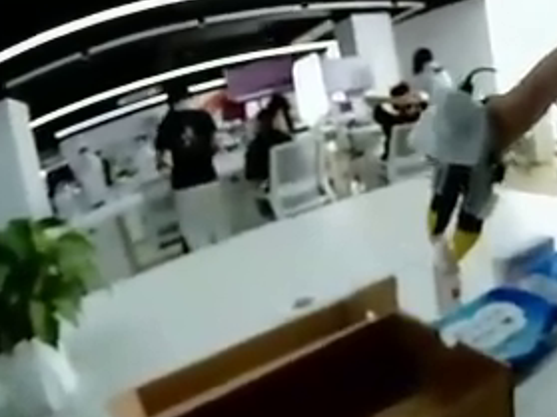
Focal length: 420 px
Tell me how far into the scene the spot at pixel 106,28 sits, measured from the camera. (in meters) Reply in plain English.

In this image, the depth of the spot at pixel 106,28 is roughly 4.62 m.

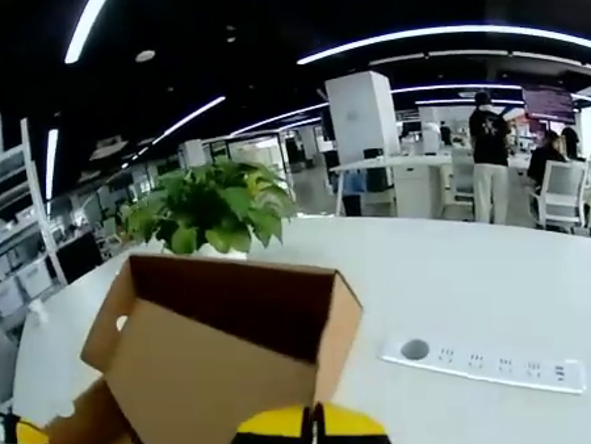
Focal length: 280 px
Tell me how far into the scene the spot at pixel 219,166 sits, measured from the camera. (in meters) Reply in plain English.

In this image, the depth of the spot at pixel 219,166 is roughly 0.56 m.

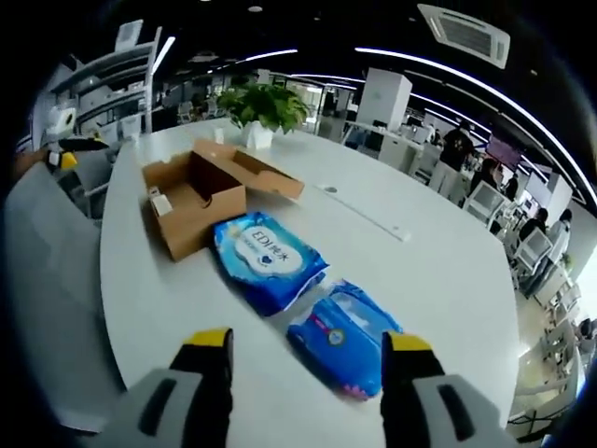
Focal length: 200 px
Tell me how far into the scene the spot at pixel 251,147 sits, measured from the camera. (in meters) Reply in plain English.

In this image, the depth of the spot at pixel 251,147 is roughly 0.76 m.

